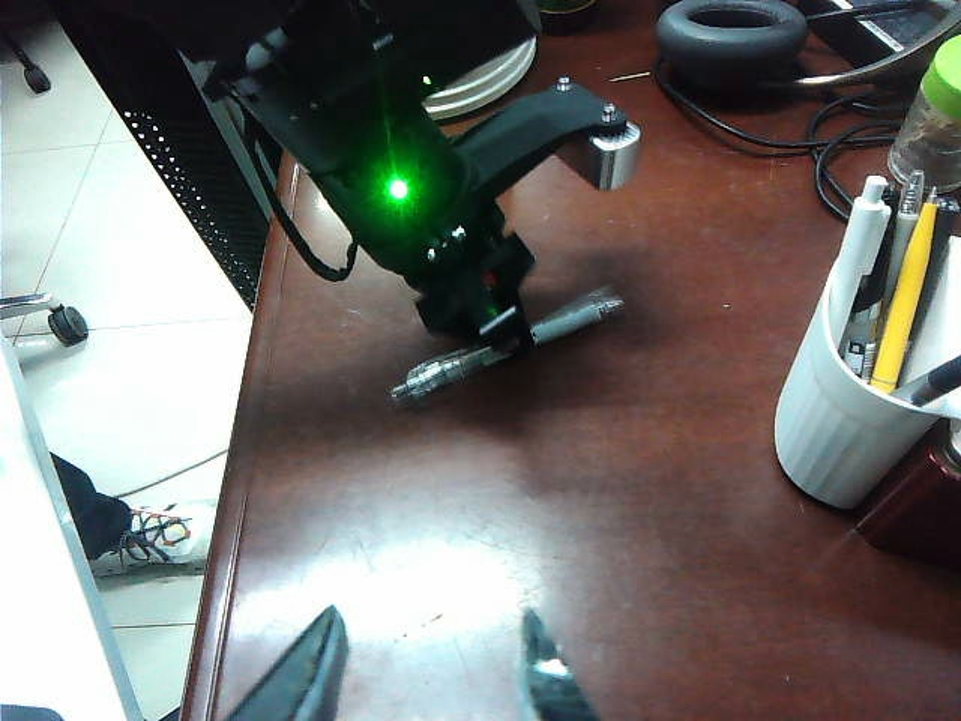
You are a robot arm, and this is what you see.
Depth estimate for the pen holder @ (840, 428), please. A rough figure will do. 28 centimeters.
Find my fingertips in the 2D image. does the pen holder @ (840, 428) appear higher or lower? Higher.
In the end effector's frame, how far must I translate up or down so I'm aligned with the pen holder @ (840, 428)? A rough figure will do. 9 centimeters down.
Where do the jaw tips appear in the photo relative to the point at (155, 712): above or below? Above.
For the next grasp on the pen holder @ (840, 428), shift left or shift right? Right.
